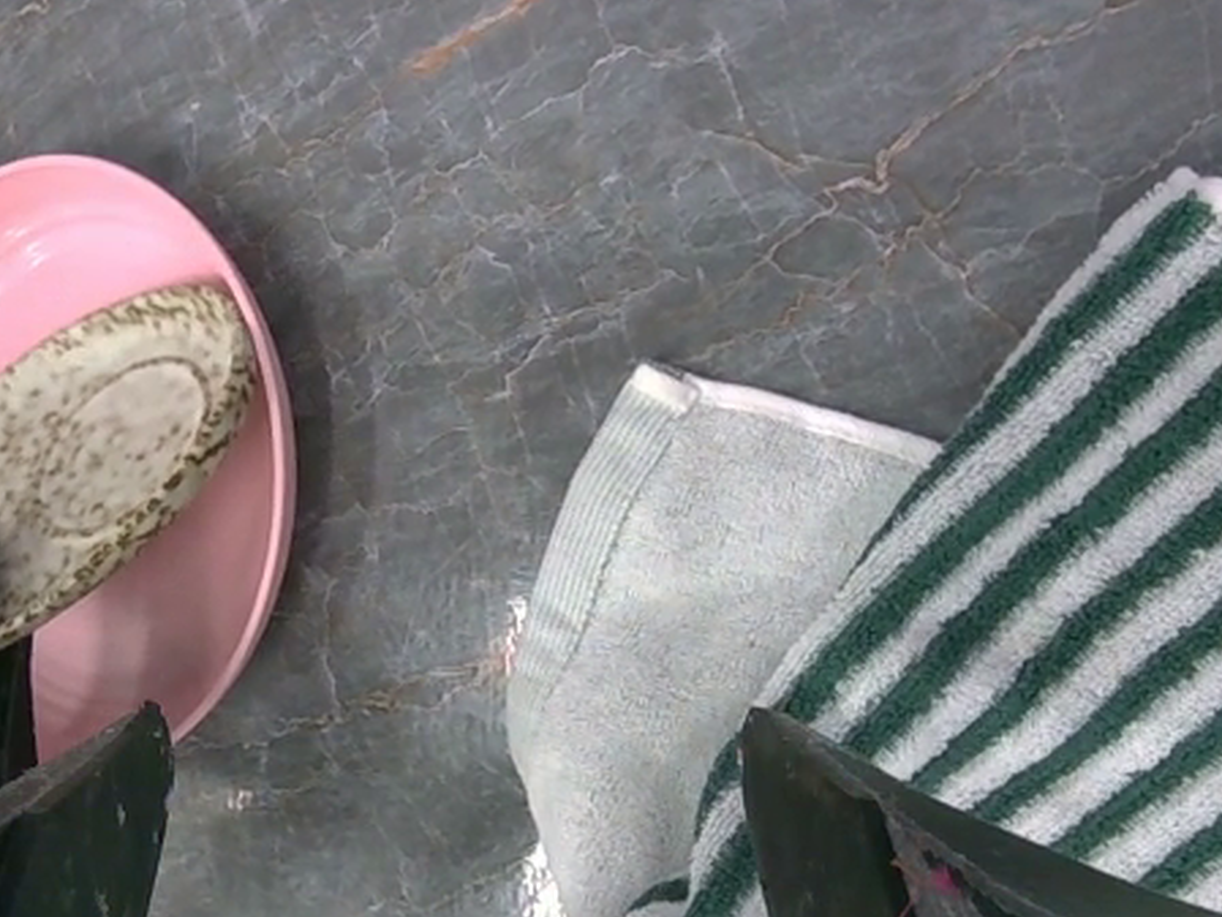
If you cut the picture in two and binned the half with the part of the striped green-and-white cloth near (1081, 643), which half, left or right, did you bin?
Right.

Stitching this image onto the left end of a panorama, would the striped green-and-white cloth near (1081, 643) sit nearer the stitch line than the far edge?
Yes.

